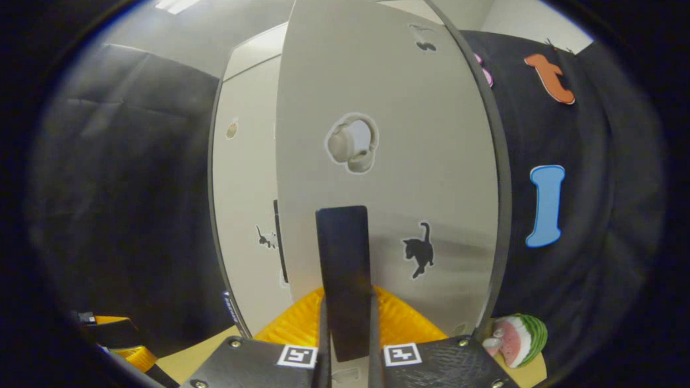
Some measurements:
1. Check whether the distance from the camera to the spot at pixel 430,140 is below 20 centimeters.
Yep.
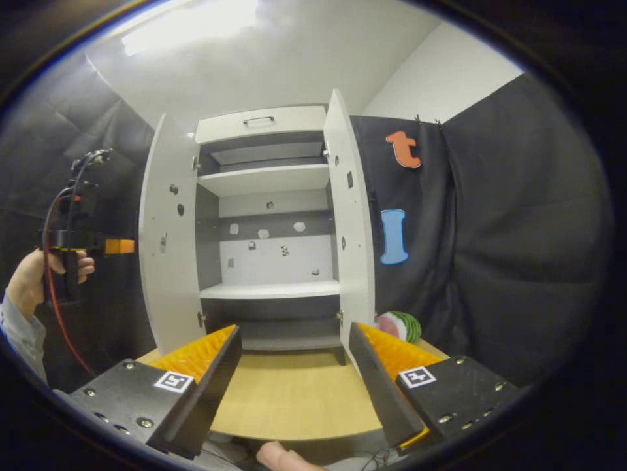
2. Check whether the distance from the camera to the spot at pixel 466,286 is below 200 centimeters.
Yep.
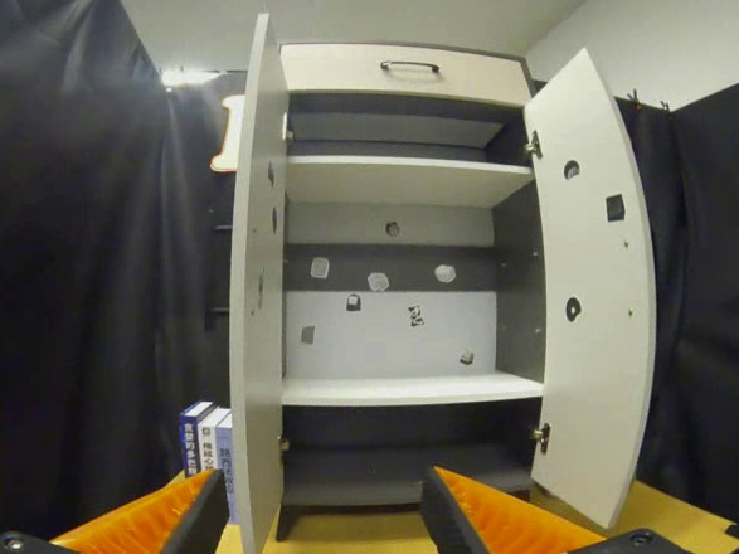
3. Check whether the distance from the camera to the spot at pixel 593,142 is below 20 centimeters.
Nope.
